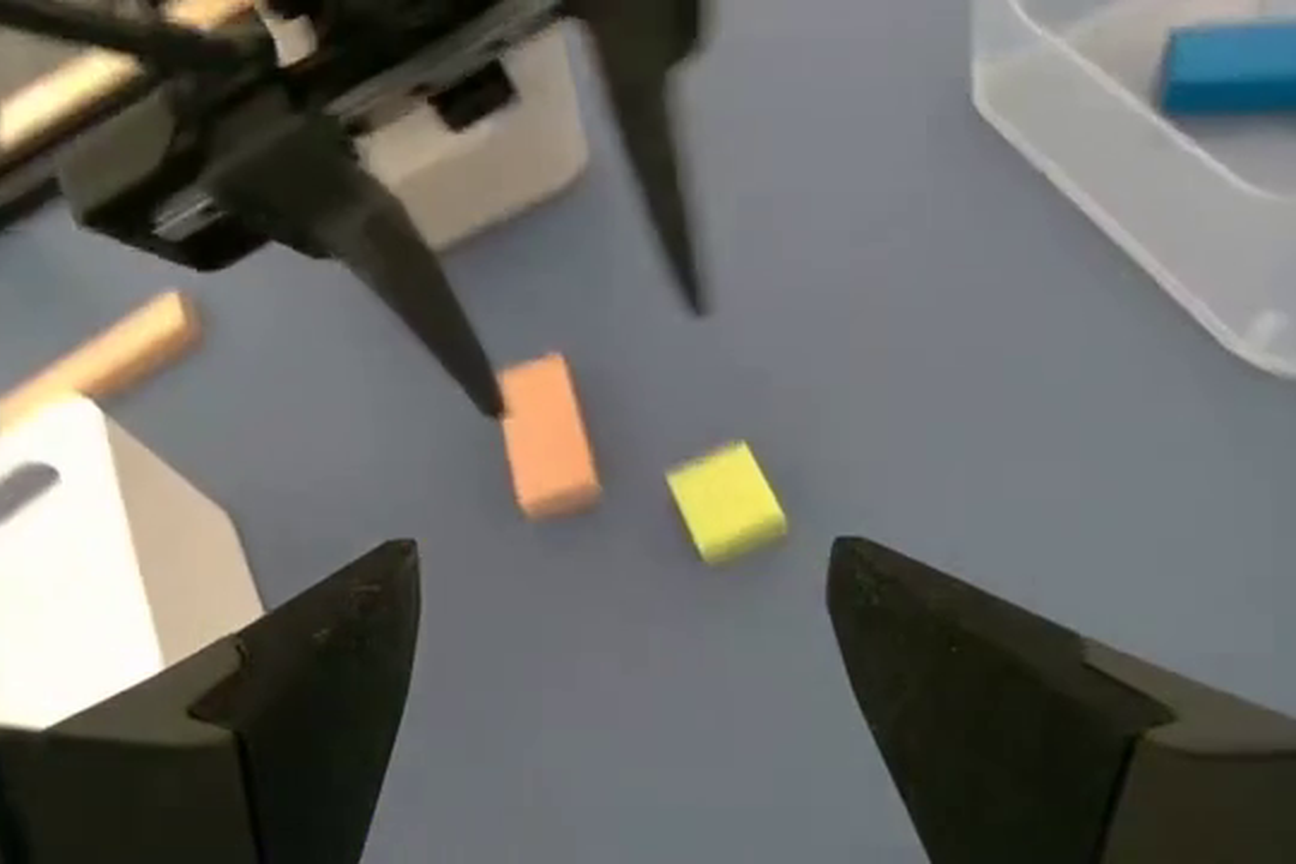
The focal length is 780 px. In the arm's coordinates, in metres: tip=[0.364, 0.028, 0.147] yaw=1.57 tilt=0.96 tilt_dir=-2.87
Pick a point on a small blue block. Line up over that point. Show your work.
Small blue block: at (1239, 63)
Going straight down, the gripper lands at: (767, 748)
Error right in the picture: about 0.194 m
Error up in the picture: about 0.207 m
Picture right, in the arm's axes = (cos(yaw), sin(yaw)) = (cos(1.57), sin(1.57)) = (0.001, 1.000)
Picture up, in the arm's axes = (-sin(yaw), cos(yaw)) = (-1.000, 0.001)
Move = error right * picture right + error up * picture up = 0.194 * (0.001, 1.000) + 0.207 * (-1.000, 0.001) = (-0.207, 0.194) m
Goal = tip + move = (0.364, 0.028) + (-0.207, 0.194) = (0.157, 0.222) m
Distance to move = sqrt((-0.207)^2 + 0.194^2) = 0.284 m
Already lined up (within 0.02 m)? 0.284 >= 0.02, so no
